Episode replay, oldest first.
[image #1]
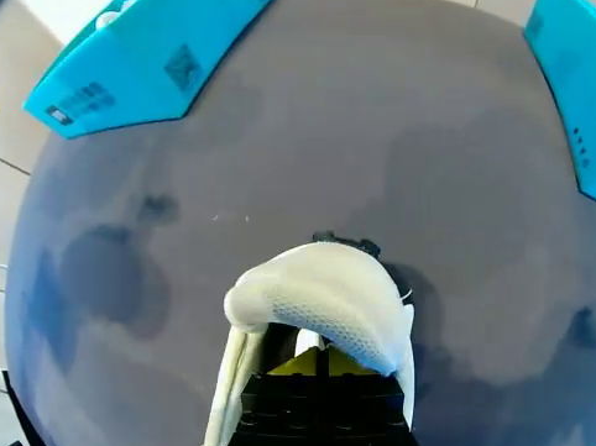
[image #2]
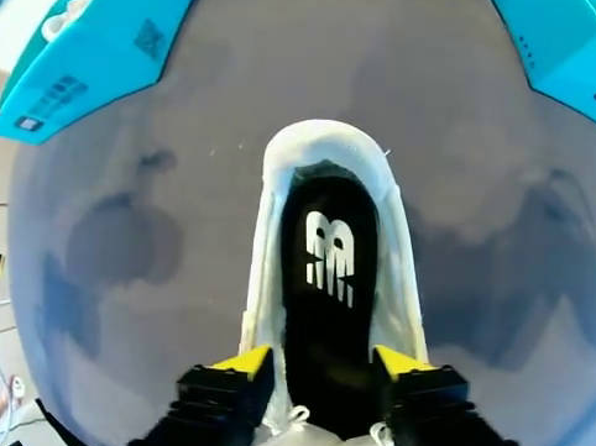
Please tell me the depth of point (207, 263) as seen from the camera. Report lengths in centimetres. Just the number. 21.4
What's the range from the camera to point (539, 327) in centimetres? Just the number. 15.7
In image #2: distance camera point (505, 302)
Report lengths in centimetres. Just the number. 16.8
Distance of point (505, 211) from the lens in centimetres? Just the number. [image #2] 17.3
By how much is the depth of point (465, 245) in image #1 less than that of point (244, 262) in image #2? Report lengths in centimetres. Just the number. 5.5
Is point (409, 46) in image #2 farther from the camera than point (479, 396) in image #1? Yes.
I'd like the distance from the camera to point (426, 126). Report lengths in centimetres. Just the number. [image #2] 18.8
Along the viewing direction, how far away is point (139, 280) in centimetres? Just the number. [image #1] 20.0
